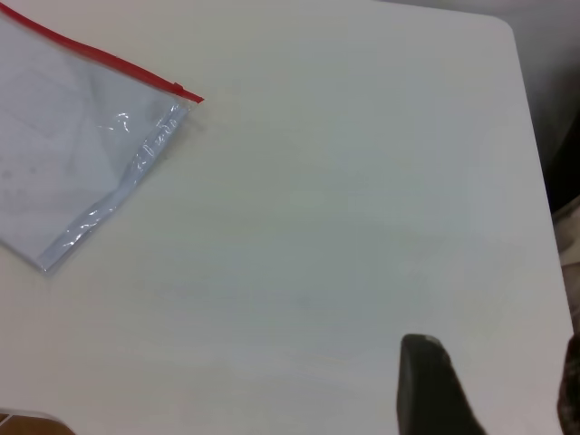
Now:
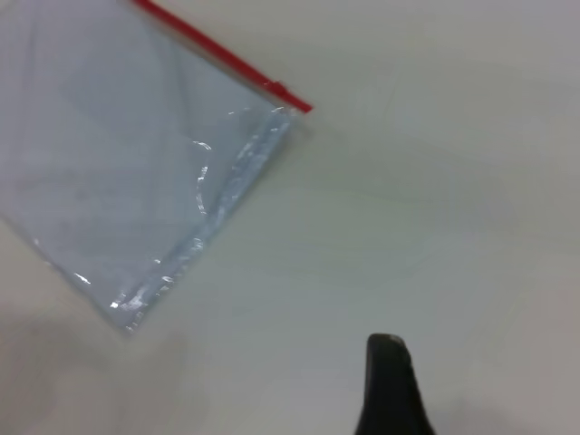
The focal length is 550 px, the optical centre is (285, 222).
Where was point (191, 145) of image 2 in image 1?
[102, 131]
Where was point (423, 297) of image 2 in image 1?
[300, 225]
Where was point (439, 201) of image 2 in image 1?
[306, 161]
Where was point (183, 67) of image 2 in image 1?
[93, 75]
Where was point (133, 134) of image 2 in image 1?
[52, 123]
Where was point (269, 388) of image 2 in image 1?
[181, 300]
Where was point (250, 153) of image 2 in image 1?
[155, 133]
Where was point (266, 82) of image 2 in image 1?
[165, 83]
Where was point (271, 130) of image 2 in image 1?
[171, 116]
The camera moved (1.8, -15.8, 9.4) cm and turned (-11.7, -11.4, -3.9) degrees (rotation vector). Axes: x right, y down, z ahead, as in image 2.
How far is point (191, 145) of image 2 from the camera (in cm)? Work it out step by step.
Match in image 1: (102, 131)
Lens distortion: small
With the camera's turn undone = (102, 131) rotated by (11.7, 11.4, 3.9) degrees = (221, 8)
Parallax in y = 8 - 145 = -137 px
Pixels from centre = 8 - 222 = -214 px
Depth = (focal length * move down - pixels from centre * move ahead) / parallax = (550 * (-15.8) - (-214) * 9.4) / (-137) = (-8690 - (-2011.6)) / (-137) = -6678.4 / (-137) = 48.7 cm
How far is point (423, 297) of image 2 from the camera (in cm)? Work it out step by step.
Match in image 1: (300, 225)
Lens distortion: small
With the camera's turn undone = (300, 225) rotated by (11.7, 11.4, 3.9) degrees = (417, 114)
Parallax in y = 114 - 297 = -183 px
Pixels from centre = 114 - 222 = -108 px
Depth = (focal length * move down - pixels from centre * move ahead) / parallax = (550 * (-15.8) - (-108) * 9.4) / (-183) = (-8690 - (-1015.2)) / (-183) = -7674.8 / (-183) = 41.9 cm
